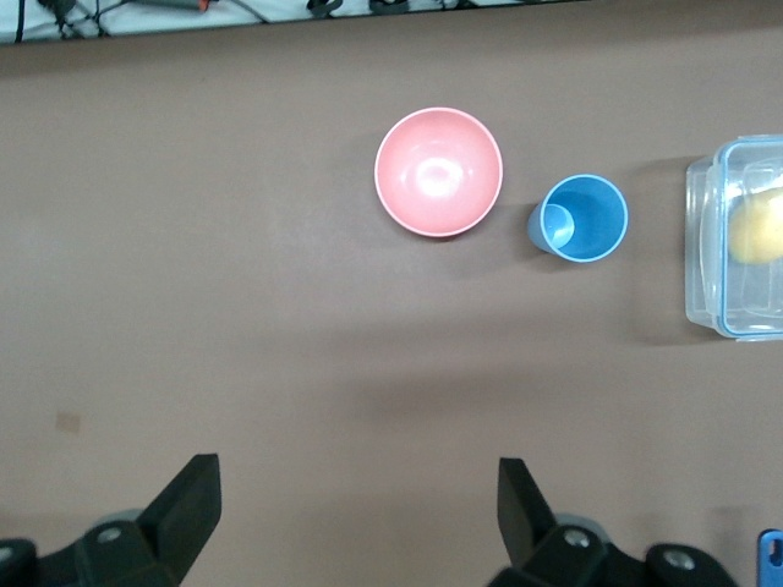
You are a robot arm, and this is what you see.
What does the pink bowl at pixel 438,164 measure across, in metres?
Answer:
0.136 metres
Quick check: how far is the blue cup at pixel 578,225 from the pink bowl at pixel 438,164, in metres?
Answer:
0.174 metres
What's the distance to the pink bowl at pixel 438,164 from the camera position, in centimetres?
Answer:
54.1 centimetres
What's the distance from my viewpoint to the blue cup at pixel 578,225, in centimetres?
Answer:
54.0 centimetres
